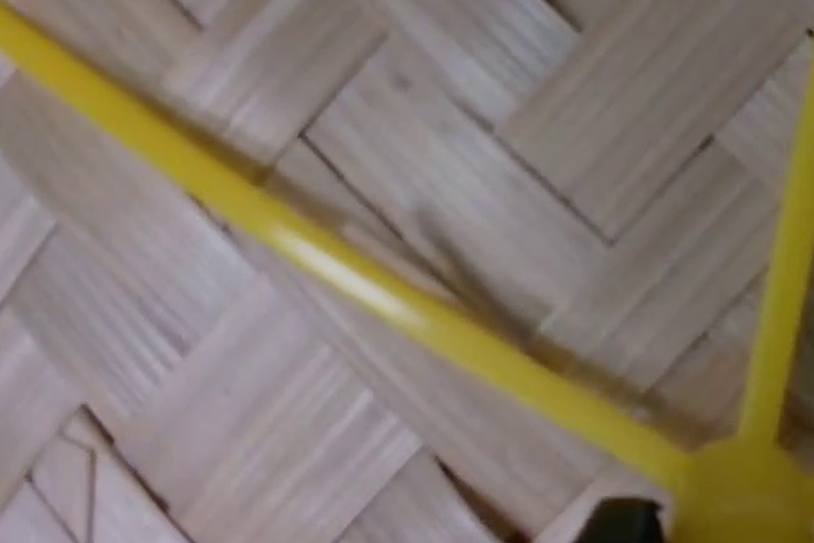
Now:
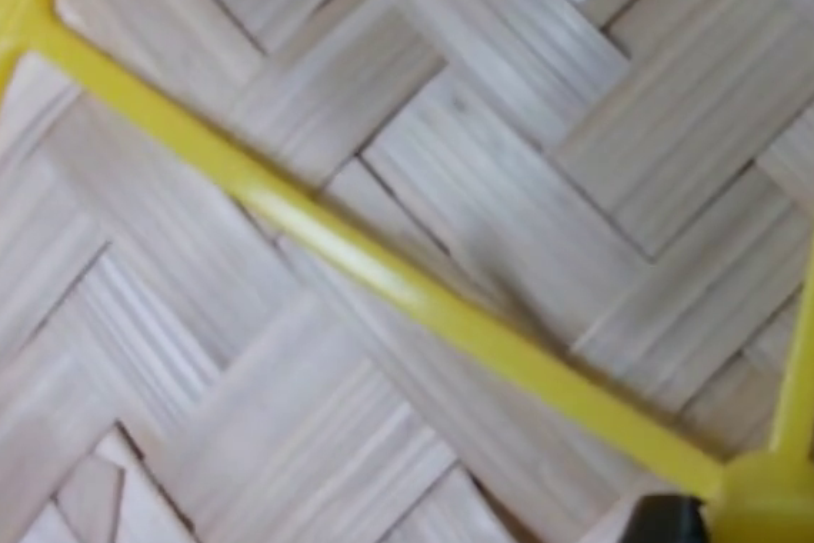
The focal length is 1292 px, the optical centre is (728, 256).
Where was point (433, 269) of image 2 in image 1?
moved
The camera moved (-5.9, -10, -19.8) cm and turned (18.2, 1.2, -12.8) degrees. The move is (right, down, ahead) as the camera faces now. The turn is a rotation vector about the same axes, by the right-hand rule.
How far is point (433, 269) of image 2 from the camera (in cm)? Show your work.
Same point in image 1: it moved, so can't triangulate
Depth by eye ≈ 14.8 cm
